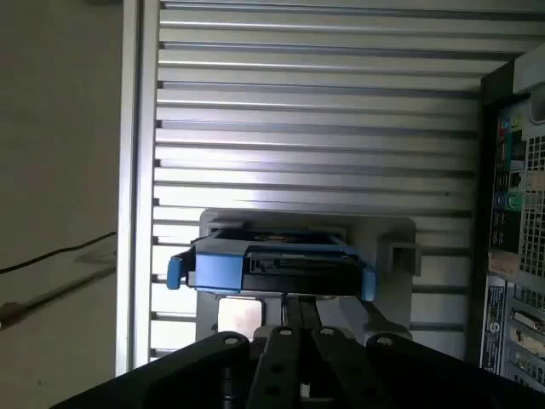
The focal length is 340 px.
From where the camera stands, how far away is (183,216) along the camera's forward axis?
13.54 inches

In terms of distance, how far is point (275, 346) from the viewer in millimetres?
101

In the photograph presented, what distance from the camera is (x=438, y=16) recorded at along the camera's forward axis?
331 mm

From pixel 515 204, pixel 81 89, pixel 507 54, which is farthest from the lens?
pixel 81 89

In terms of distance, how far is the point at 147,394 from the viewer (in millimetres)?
79

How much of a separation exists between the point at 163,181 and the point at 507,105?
12.97 inches

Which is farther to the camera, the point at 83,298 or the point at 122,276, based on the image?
the point at 83,298

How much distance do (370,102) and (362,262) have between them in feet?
0.645

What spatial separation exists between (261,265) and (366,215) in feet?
0.599

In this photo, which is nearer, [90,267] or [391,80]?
[391,80]

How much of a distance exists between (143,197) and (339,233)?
0.200m

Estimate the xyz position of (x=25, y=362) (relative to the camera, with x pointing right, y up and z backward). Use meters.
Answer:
(-0.883, -0.548, -1.192)

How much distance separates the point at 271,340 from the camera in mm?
106

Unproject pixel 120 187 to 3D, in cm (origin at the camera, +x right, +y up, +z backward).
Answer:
(-15.5, 2.2, -34.4)

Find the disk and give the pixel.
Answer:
[273,259]

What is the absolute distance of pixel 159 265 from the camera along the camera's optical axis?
1.131 ft

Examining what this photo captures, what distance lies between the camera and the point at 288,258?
19.1 cm

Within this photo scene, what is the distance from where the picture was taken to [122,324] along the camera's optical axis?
0.347 metres
